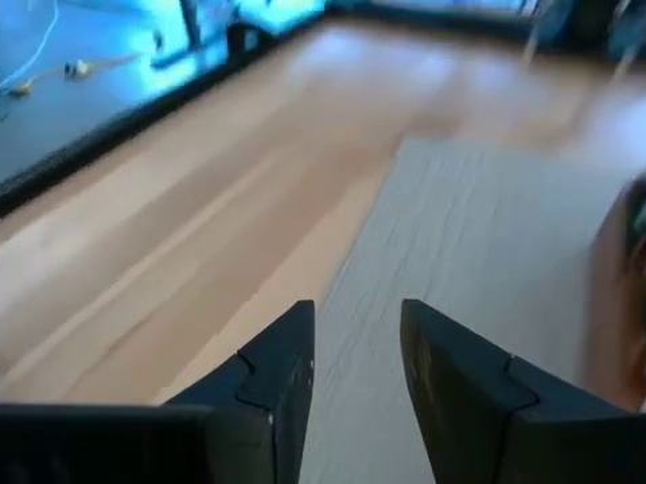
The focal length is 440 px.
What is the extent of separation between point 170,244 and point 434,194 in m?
0.22

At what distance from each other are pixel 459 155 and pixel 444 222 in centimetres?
10.1

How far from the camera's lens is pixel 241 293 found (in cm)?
29.9

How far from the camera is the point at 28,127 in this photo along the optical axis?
6.878ft

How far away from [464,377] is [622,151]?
0.45m

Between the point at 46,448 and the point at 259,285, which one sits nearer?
the point at 46,448

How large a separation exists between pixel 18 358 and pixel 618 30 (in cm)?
69.8

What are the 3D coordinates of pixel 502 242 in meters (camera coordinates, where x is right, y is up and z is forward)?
(0.134, -0.001, 0.332)

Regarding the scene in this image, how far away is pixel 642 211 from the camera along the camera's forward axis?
11.11 inches

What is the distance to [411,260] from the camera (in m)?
0.32

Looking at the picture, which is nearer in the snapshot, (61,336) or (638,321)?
(638,321)

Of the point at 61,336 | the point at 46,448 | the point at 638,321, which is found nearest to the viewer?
the point at 46,448

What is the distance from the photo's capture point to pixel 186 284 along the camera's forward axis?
1.004 ft

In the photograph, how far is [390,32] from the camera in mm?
661

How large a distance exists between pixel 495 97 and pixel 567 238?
0.762 ft

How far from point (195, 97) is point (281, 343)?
1.654 feet

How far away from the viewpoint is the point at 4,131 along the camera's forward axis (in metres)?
2.07

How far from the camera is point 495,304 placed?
28.9cm

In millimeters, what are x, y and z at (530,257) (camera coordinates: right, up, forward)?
(150, -11, 319)

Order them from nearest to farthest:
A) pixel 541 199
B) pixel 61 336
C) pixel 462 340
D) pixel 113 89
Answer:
pixel 462 340, pixel 61 336, pixel 541 199, pixel 113 89

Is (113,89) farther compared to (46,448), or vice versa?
(113,89)

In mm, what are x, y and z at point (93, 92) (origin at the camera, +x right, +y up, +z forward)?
(-1278, 835, 2369)

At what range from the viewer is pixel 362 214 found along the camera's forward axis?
0.36 metres
